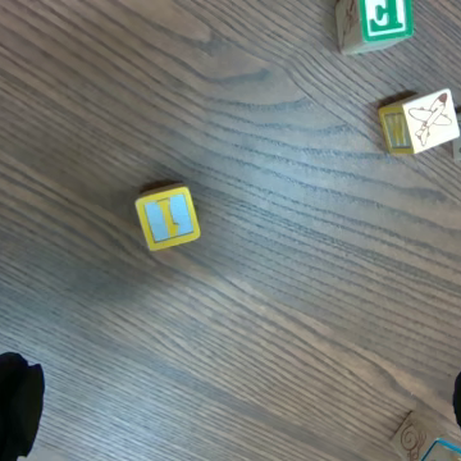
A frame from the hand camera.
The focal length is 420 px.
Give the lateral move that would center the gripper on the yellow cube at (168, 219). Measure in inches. left 1.4 in
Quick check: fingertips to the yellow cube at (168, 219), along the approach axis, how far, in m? 0.135 m
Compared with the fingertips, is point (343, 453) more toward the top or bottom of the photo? bottom
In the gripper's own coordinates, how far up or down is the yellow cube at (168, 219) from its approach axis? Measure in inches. down 0.8 in
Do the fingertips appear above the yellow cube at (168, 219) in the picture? no
